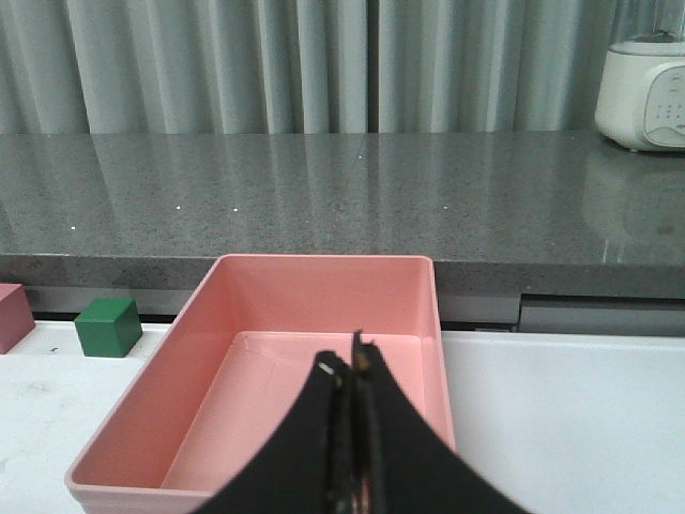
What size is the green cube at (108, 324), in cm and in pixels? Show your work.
Physical size: about 6.6 cm
Edge pixels: (108, 298), (108, 356)
Apparent size = 356 - 298 = 58 px
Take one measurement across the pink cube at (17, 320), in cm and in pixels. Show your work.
Physical size: about 6.9 cm
Edge pixels: (17, 284), (17, 342)
Apparent size = 342 - 284 = 58 px
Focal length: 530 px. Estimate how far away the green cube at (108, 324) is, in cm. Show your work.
Distance = focal length * physical size / apparent size = 530 * 6.6 / 58 = 60.3 cm
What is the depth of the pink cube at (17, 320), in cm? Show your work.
Distance = focal length * physical size / apparent size = 530 * 6.9 / 58 = 63.1 cm
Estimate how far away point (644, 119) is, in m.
0.878
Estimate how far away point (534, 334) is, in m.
0.613
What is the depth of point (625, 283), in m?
0.575
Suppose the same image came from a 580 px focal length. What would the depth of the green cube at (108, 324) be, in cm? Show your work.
Distance = focal length * physical size / apparent size = 580 * 6.6 / 58 = 66.0 cm
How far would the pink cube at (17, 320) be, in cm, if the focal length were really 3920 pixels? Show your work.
Distance = focal length * physical size / apparent size = 3920 * 6.9 / 58 = 466.3 cm
